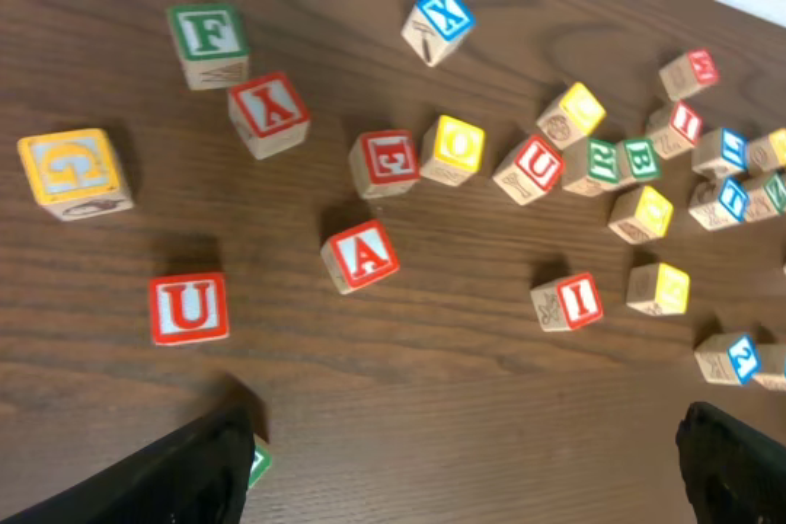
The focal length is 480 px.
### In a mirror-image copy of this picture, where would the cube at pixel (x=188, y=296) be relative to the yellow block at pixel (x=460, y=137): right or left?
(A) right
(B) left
(A) right

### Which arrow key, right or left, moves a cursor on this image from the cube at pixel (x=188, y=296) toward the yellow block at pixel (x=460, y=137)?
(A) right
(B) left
(A) right

